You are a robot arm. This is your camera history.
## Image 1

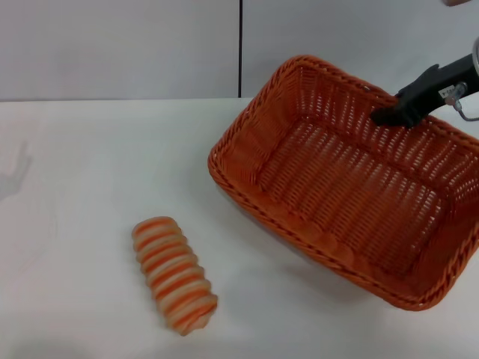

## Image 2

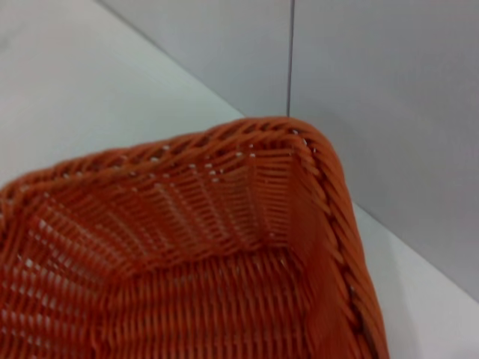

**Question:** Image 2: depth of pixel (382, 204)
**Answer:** Roughly 13.3 in.

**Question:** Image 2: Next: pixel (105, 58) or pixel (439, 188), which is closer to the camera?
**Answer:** Pixel (439, 188).

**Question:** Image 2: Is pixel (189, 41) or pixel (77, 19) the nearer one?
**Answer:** Pixel (189, 41).

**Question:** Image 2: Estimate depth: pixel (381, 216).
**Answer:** Roughly 13.8 in.

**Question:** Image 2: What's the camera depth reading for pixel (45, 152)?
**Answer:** Roughly 15.9 in.

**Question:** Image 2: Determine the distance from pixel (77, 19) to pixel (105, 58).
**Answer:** Roughly 3.0 in.

